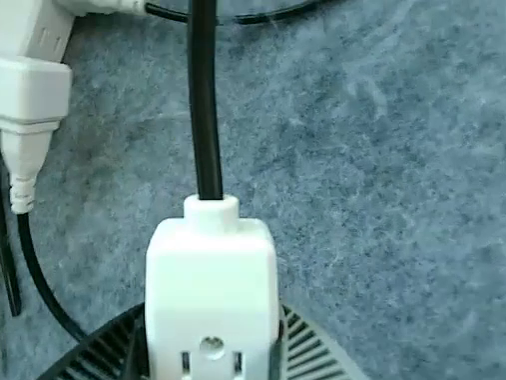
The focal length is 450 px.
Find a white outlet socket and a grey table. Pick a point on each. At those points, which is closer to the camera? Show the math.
White outlet socket: at (212, 270), depth ≈ 10.8 cm
Grey table: at (391, 150), depth ≈ 15.6 cm
Depths: 10.8 < 15.6
Closer to the camera: white outlet socket
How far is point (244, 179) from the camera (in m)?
0.174
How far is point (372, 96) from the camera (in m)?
0.159
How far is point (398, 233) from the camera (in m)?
0.155
